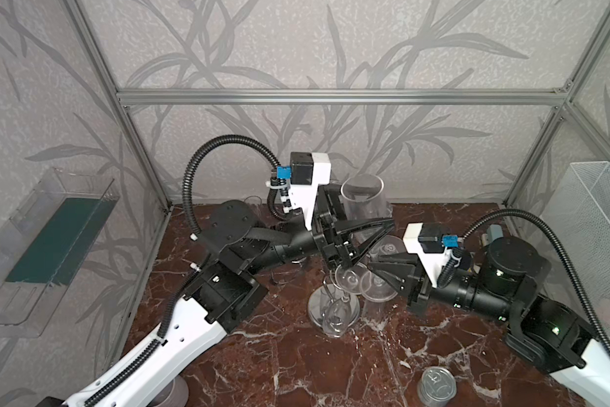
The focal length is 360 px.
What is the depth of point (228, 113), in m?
1.027
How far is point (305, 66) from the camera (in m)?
0.927
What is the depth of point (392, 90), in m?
0.972
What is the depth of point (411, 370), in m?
0.879
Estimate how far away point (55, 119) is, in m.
0.777
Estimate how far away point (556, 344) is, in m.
0.432
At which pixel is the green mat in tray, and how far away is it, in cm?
(60, 247), 64.2 cm
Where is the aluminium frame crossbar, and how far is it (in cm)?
(124, 97), 95.9 cm
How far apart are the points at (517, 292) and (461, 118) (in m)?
0.750
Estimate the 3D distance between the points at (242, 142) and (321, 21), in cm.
59.1
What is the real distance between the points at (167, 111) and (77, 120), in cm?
23.0
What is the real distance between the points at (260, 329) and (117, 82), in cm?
74.1
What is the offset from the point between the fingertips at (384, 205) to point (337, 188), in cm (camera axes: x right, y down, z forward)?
-6.3, -2.5, 1.8
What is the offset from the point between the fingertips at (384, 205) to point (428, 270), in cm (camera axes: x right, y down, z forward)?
6.0, 8.6, 0.5
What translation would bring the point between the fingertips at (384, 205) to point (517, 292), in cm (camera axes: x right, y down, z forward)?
15.6, 10.8, -3.9
